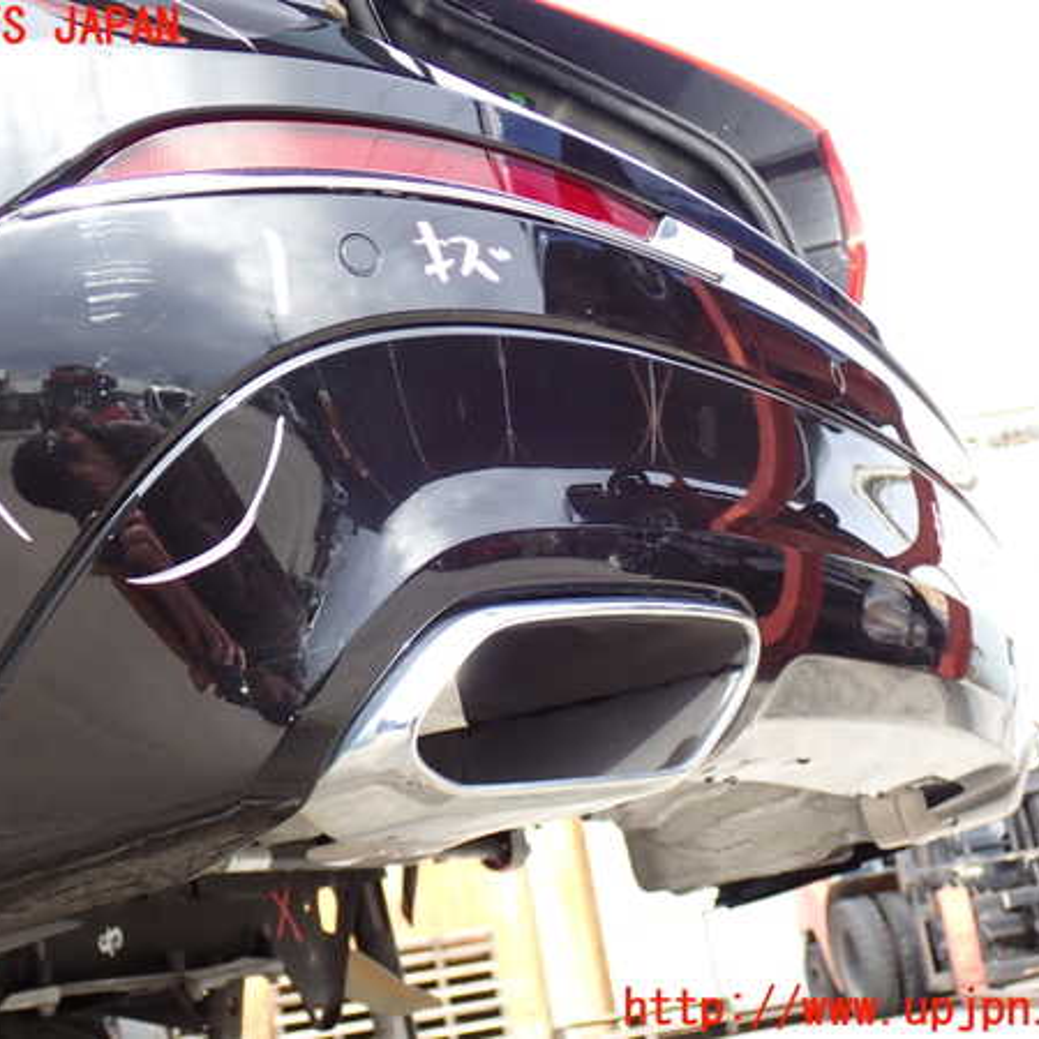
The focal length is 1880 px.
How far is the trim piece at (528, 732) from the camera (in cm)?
95.5
